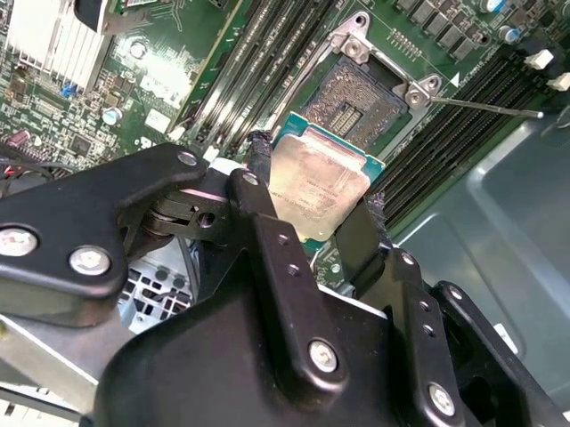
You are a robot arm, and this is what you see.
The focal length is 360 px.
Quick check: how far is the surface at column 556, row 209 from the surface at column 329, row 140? 12.7 centimetres
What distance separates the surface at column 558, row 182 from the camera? 18.1 centimetres
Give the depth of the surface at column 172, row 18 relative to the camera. 18.9 centimetres
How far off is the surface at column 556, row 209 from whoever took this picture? 17.5 centimetres
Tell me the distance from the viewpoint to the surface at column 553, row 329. 14.7 centimetres
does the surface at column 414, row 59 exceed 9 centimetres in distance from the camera yes
